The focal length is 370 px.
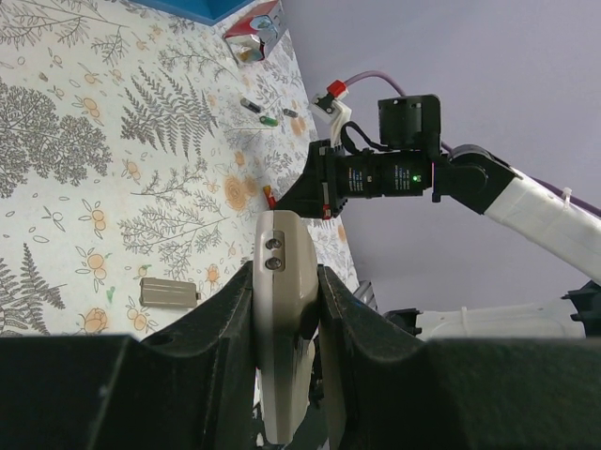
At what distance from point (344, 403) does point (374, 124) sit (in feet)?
2.557

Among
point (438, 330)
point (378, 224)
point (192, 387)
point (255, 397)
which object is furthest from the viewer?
point (378, 224)

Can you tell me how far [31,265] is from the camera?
234mm

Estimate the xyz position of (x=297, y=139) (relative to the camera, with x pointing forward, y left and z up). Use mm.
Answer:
(682, -7, 165)

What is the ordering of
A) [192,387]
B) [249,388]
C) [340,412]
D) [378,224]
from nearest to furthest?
[192,387] < [340,412] < [249,388] < [378,224]

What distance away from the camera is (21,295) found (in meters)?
0.225

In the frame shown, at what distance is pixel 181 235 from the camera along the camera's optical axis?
1.184 ft

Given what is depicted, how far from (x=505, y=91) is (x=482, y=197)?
397 mm

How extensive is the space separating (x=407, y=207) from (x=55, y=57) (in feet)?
2.185

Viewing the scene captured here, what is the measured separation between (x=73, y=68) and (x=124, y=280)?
0.581 ft

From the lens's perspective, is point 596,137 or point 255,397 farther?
point 596,137

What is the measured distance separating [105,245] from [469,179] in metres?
0.361

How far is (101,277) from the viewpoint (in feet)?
0.904

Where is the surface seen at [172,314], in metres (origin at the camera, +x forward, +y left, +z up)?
(0.328, 0.108, -0.077)

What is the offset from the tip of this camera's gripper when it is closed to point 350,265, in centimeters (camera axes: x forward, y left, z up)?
(63.2, -12.3, -6.1)

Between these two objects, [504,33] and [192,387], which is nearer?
[192,387]

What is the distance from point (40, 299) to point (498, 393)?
274 millimetres

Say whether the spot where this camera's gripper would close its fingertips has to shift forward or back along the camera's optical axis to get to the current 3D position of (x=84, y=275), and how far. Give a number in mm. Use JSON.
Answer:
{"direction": "forward", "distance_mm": 115}

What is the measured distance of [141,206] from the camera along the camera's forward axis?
12.81 inches

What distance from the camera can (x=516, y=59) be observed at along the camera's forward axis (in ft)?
2.166

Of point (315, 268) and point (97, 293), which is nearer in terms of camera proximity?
point (315, 268)

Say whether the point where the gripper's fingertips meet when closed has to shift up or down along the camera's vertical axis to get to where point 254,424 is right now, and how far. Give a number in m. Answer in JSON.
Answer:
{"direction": "down", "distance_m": 0.194}

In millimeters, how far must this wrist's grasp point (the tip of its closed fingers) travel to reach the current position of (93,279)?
190

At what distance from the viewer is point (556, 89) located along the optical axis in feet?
2.107

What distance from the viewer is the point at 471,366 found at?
3.2cm

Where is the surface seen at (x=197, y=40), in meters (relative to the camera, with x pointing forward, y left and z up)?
(0.464, 0.121, 0.239)

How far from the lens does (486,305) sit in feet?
2.475
